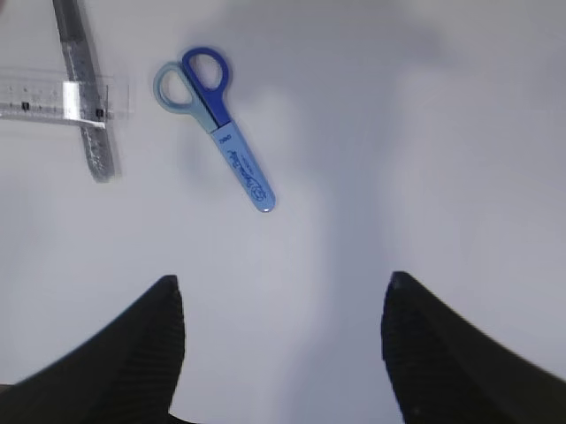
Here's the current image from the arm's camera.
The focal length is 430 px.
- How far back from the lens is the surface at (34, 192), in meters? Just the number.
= 0.318
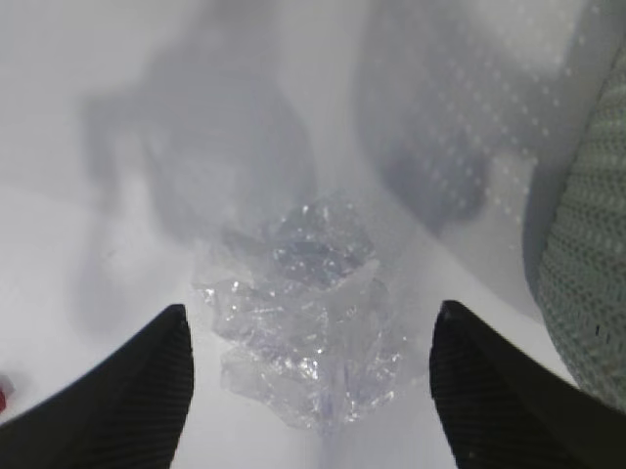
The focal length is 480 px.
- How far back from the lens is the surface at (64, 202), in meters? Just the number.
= 0.160
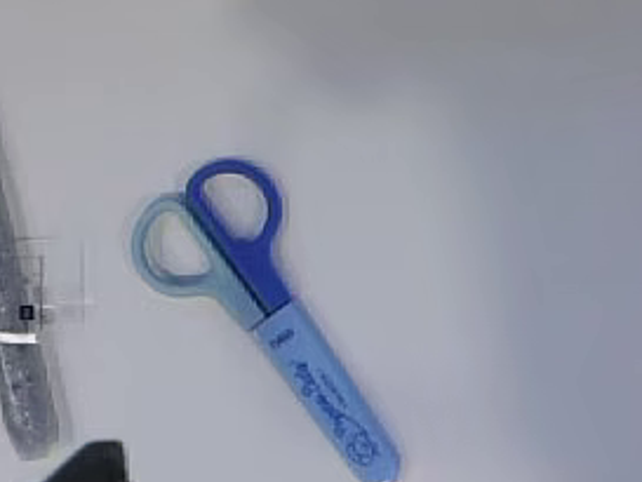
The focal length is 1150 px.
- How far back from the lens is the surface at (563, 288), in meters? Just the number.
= 0.379
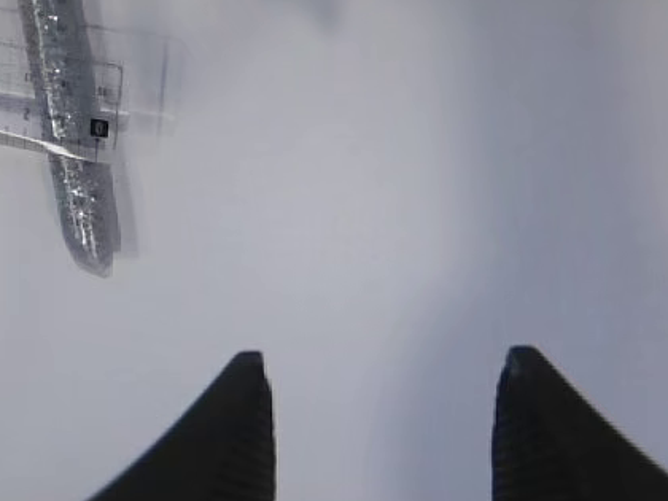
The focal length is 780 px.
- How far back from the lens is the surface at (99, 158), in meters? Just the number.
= 0.235
